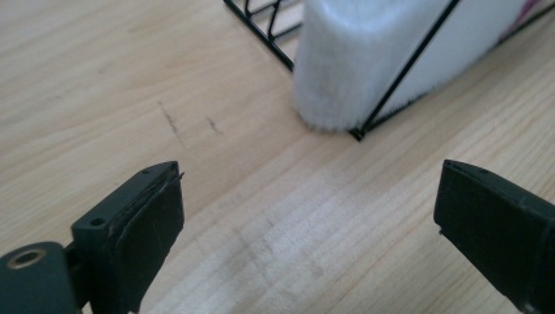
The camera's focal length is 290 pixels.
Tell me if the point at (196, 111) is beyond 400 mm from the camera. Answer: No
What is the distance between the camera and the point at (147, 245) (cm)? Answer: 7.3 cm
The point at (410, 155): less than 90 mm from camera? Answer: No
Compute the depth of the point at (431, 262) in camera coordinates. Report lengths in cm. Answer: 12.9 cm
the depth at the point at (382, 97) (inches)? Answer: 5.6 in
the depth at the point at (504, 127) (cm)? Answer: 15.7 cm
